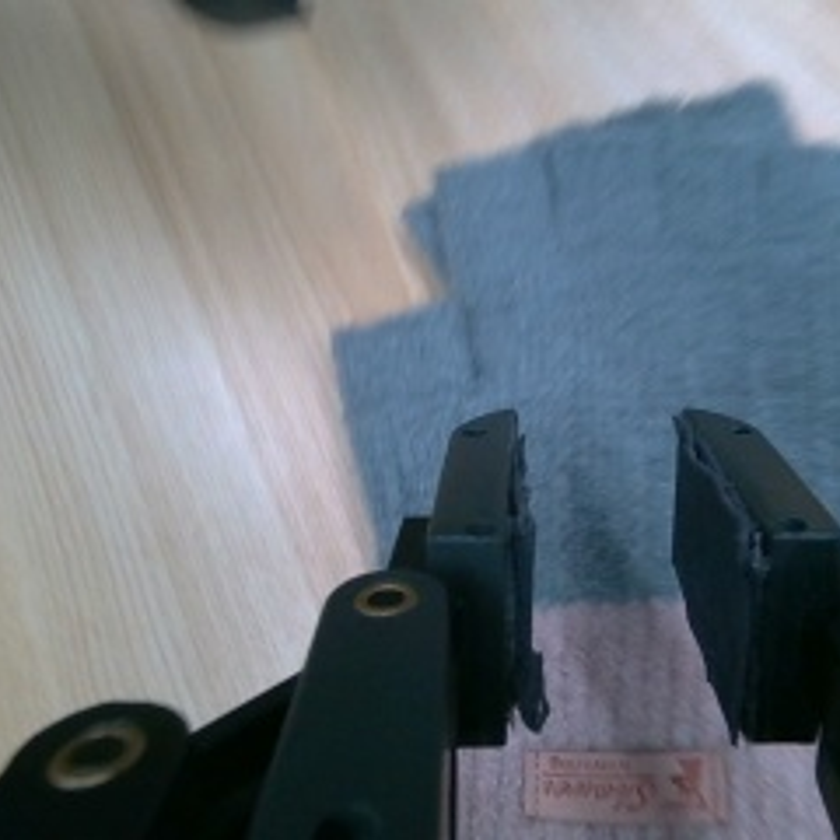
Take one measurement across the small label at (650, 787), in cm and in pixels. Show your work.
Real size ≈ 4.0 cm
Endpoints: (523, 787), (726, 787)
Size in the image = 726 - 523 = 203 px
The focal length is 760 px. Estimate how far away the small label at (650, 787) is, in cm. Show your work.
Distance = focal length × real size / size in the image = 760 × 4.0 / 203 = 15.0 cm
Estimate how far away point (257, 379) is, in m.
0.173
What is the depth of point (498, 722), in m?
0.077
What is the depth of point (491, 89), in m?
0.187
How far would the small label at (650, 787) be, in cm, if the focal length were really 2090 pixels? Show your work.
Distance = focal length × real size / size in the image = 2090 × 4.0 / 203 = 41.2 cm
